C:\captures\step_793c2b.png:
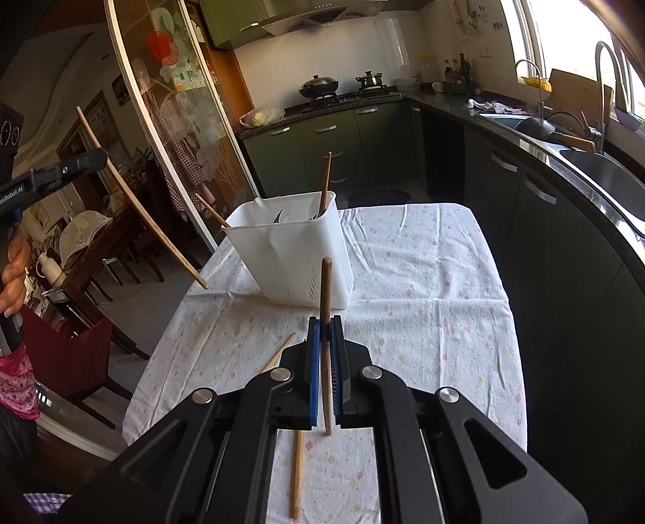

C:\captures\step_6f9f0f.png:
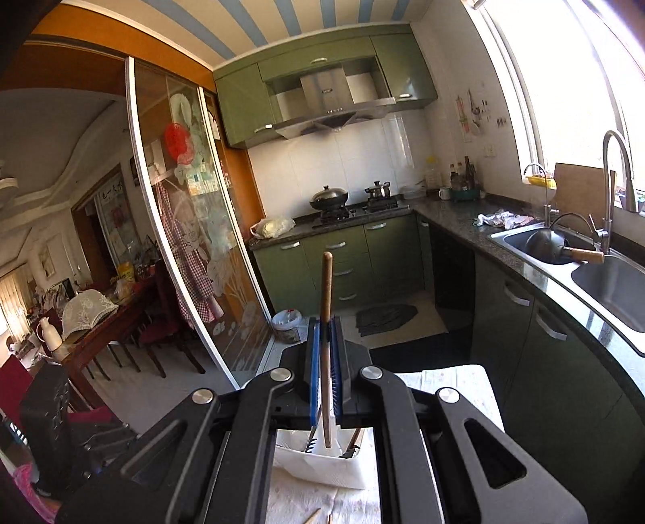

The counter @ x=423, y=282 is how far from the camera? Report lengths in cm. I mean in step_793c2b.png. 35.0 centimeters
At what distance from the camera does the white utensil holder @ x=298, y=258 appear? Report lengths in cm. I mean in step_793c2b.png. 29.6 centimeters
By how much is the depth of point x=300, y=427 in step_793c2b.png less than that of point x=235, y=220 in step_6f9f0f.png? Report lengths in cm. 169.7 centimeters
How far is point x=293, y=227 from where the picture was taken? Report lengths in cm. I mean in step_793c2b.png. 26.2 centimeters
